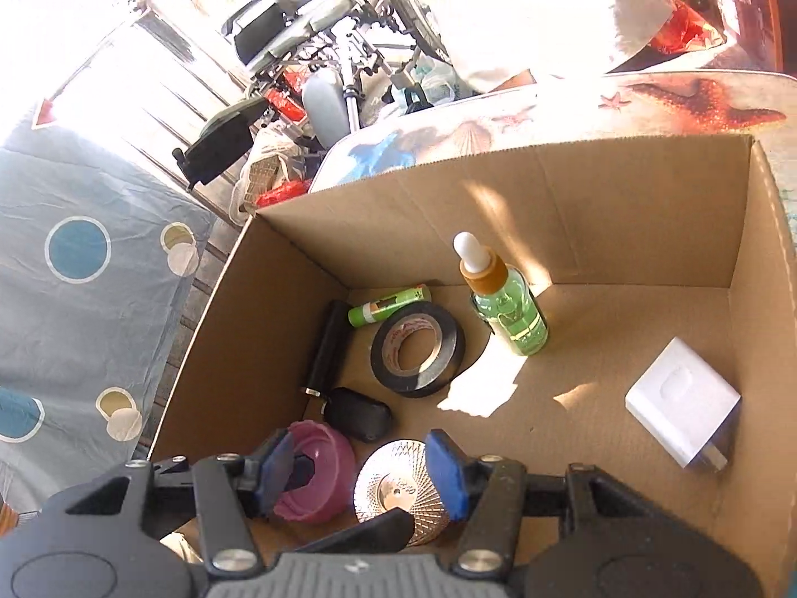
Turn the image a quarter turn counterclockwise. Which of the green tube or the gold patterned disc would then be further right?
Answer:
The gold patterned disc
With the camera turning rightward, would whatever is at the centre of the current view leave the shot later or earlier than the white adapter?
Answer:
Earlier
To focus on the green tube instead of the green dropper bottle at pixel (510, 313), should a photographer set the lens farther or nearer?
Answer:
Farther
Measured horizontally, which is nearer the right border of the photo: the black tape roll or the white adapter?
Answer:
The white adapter
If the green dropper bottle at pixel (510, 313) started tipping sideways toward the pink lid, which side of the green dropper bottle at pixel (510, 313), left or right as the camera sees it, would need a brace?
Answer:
Left
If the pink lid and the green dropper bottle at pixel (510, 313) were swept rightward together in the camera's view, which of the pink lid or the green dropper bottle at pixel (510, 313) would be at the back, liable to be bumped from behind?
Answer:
The pink lid
